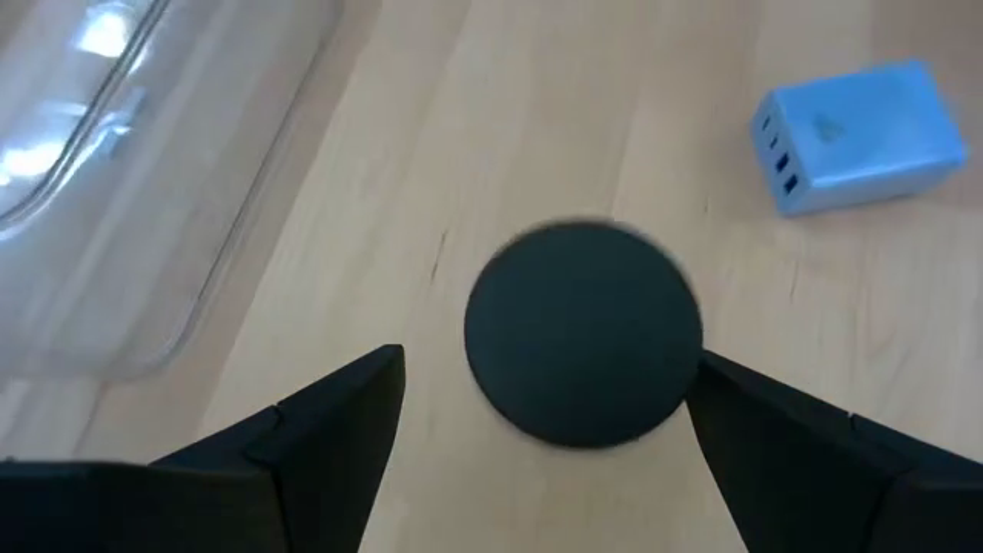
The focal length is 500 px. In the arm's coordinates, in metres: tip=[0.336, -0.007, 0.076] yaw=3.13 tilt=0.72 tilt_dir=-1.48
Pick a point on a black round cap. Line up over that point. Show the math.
Black round cap: pixel (585, 331)
Spot straight below the gripper: (542, 368)
Offset right in the picture ≈ 0.009 m
Offset up in the picture ≈ 0.003 m
Picture right, in the arm's axes = (cos(yaw), sin(yaw)) = (cos(3.13), sin(3.13)) = (-1.000, 0.012)
Picture up, in the arm's axes = (-sin(yaw), cos(yaw)) = (-0.012, -1.000)
Move = offset right · picture right + offset up · picture up = 0.009 · (-1.000, 0.012) + 0.003 · (-0.012, -1.000) = (-0.009, -0.003) m
Goal = tip + move = (0.336, -0.007) + (-0.009, -0.003) = (0.327, -0.010) m
Length of the move = √((-0.009)² + (-0.003)²) = 0.009 m
Lined up already (within 0.02 m)? 0.009 < 0.02, so yes
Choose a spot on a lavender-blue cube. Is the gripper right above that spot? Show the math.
Lavender-blue cube: pixel (857, 143)
Spot straight below the gripper: (542, 368)
Offset right in the picture ≈ 0.119 m
Offset up in the picture ≈ 0.091 m
Picture right, in the arm's axes = (cos(yaw), sin(yaw)) = (cos(3.13), sin(3.13)) = (-1.000, 0.012)
Picture up, in the arm's axes = (-sin(yaw), cos(yaw)) = (-0.012, -1.000)
Move = offset right · picture right + offset up · picture up = 0.119 · (-1.000, 0.012) + 0.091 · (-0.012, -1.000) = (-0.120, -0.090) m
Goal = tip + move = (0.336, -0.007) + (-0.120, -0.090) = (0.216, -0.097) m
Length of the move = √((-0.120)² + (-0.090)²) = 0.150 m
Lined up (within 0.02 m)? 0.150 ≥ 0.02, so no
